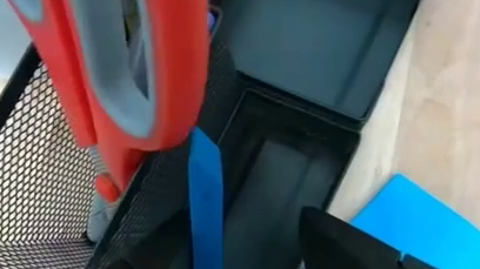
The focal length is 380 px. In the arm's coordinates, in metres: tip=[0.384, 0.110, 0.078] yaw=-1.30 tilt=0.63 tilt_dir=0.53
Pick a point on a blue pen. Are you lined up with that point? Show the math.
Blue pen: pixel (207, 267)
Spot straight below the gripper: (262, 233)
Gap right in the image ~ -0.009 m
Gap up in the image ~ -0.012 m
Image right, in the arm's axes = (cos(yaw), sin(yaw)) = (cos(-1.30), sin(-1.30)) = (0.267, -0.964)
Image up, in the arm's axes = (-sin(yaw), cos(yaw)) = (0.964, 0.267)
Move = gap right * image right + gap up * image up = -0.009 * (0.267, -0.964) + (-0.012) * (0.964, 0.267) = (-0.014, 0.005) m
Goal = tip + move = (0.384, 0.110) + (-0.014, 0.005) = (0.370, 0.115) m
Length of the move = sqrt((-0.014)**2 + 0.005**2) = 0.015 m
Lined up (within 0.02 m)? 0.015 < 0.02, so yes
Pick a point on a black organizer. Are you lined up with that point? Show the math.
Black organizer: pixel (313, 20)
Spot straight below the gripper: (262, 233)
Gap right in the image ~ 0.031 m
Gap up in the image ~ 0.112 m
Image right, in the arm's axes = (cos(yaw), sin(yaw)) = (cos(-1.30), sin(-1.30)) = (0.267, -0.964)
Image up, in the arm's axes = (-sin(yaw), cos(yaw)) = (0.964, 0.267)
Move = gap right * image right + gap up * image up = 0.031 * (0.267, -0.964) + 0.112 * (0.964, 0.267) = (0.116, 0.000) m
Goal = tip + move = (0.384, 0.110) + (0.116, 0.000) = (0.500, 0.110) m
Length of the move = sqrt(0.116**2 + 0.000**2) = 0.116 m
Lined up (within 0.02 m)? 0.116 >= 0.02, so no
